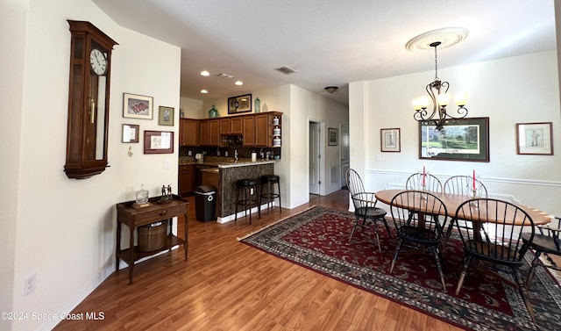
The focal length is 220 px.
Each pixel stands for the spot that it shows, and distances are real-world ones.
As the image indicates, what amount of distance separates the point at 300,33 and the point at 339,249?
9.21 feet

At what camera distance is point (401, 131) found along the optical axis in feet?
13.7

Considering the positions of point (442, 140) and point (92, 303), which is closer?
point (92, 303)

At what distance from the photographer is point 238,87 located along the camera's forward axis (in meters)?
5.02

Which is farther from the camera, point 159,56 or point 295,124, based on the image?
point 295,124

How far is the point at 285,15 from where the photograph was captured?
89.2 inches

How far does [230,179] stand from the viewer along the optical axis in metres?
4.11

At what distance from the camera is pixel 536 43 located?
9.31ft

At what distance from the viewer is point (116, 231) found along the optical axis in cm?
240

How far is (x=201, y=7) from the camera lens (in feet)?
7.04

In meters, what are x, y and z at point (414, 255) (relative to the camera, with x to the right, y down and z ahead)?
(1.69, 1.14, 2.72)

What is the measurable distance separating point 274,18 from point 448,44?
2.30 m

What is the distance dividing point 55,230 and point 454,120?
202 inches

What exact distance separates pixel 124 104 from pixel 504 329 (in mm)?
4006

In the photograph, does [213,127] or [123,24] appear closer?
[123,24]

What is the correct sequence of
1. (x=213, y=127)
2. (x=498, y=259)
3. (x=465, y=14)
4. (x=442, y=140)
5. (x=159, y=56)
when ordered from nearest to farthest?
(x=498, y=259) → (x=465, y=14) → (x=159, y=56) → (x=442, y=140) → (x=213, y=127)

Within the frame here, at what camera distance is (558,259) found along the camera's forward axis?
8.67ft

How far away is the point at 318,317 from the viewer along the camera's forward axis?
1.74 meters

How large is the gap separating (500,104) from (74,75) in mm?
5382

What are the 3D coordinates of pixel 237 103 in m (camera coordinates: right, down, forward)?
(-1.12, -1.64, 5.66)

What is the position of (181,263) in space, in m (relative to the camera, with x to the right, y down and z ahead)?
(-1.18, 1.16, 2.55)

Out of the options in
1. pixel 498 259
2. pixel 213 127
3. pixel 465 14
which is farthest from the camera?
pixel 213 127

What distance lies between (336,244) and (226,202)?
6.91 feet
